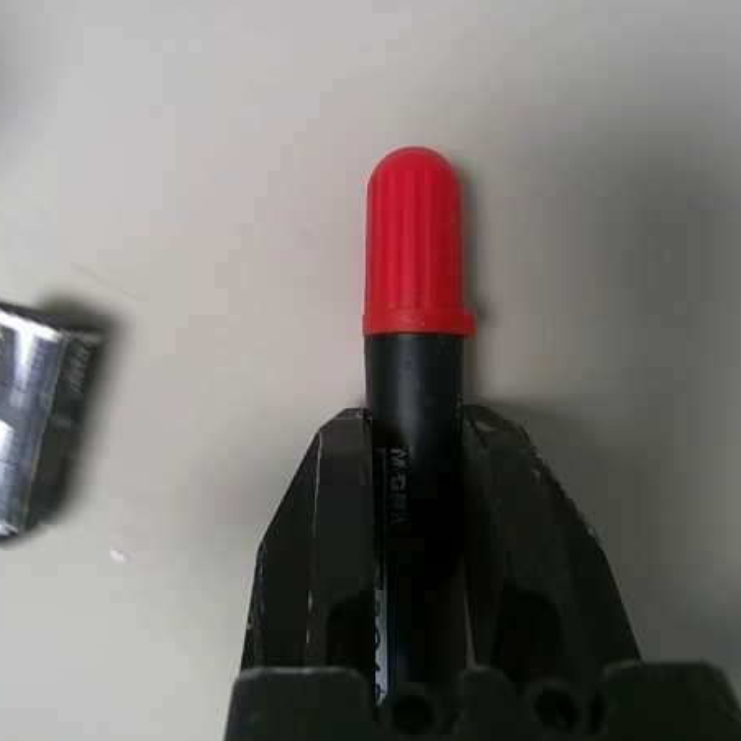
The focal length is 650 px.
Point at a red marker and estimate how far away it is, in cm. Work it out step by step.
Location: (412, 330)
Endpoints: (372, 424), (459, 424)
Apparent size = 459 - 372 = 87 px
True size: about 1.5 cm
Depth = focal length * true size / apparent size = 650 * 1.5 / 87 = 11.2 cm
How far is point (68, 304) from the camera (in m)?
0.125
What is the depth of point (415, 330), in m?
0.111
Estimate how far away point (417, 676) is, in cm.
10.9
